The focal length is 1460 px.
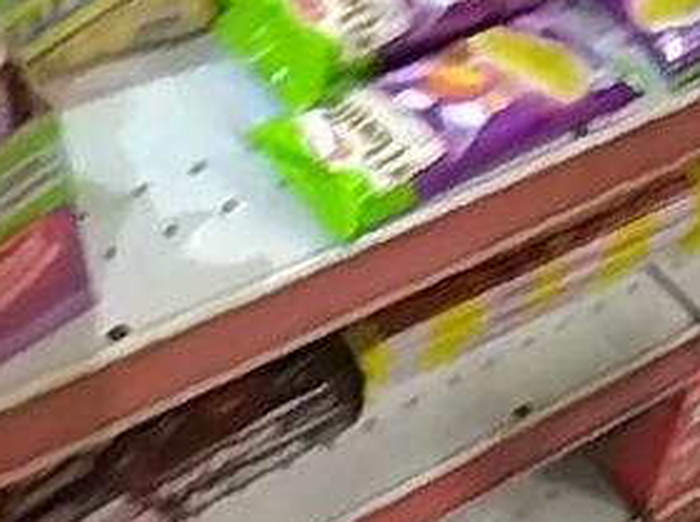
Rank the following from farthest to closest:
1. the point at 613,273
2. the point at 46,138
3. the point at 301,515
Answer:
the point at 613,273
the point at 301,515
the point at 46,138

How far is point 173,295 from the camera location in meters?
0.540

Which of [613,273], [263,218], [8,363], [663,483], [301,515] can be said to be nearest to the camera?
[8,363]

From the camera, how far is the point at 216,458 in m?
0.707

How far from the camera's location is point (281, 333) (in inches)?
22.41

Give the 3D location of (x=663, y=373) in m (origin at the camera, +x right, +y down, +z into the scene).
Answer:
(0.168, 0.060, 0.777)

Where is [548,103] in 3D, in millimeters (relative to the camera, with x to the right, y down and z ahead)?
(80, -64, 586)

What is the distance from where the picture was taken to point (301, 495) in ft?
2.365

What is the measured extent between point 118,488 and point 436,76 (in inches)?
9.83

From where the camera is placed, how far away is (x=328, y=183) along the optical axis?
0.542 meters

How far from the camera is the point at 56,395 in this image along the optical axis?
1.697 ft

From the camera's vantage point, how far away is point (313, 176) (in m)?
0.544

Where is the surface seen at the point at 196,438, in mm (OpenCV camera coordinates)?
(-72, 84, 704)

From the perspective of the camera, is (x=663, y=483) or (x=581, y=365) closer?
(x=581, y=365)

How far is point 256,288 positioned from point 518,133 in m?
0.123

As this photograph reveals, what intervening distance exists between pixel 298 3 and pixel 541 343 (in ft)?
0.920

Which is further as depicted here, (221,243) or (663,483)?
(663,483)

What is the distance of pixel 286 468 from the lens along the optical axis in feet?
2.358

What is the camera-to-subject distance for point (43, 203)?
0.483m

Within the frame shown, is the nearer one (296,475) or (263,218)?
(263,218)

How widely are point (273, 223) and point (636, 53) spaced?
17.8cm

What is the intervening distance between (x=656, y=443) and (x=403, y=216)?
1.308 feet

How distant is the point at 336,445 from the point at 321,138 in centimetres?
21.9
